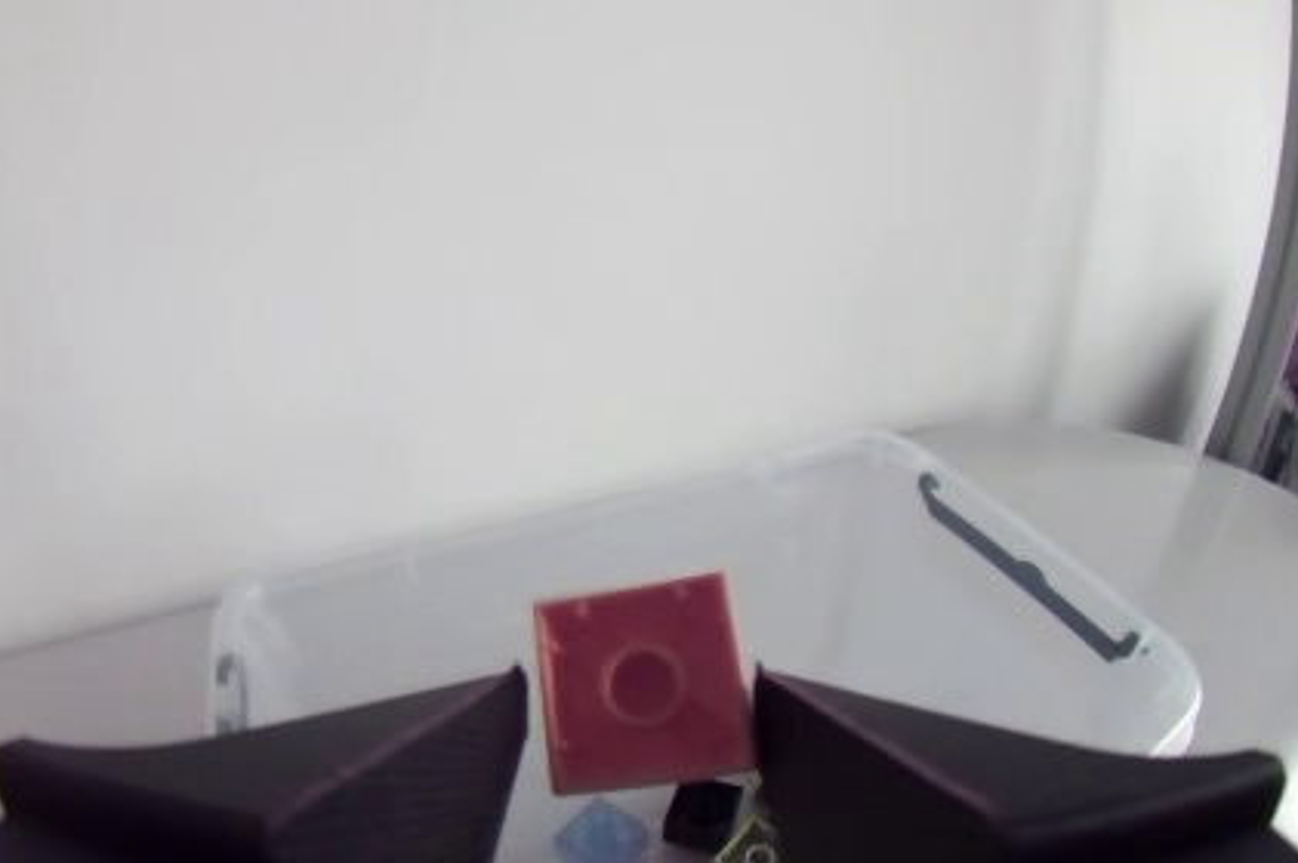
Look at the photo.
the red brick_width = 0.03 m.
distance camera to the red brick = 0.10 m.
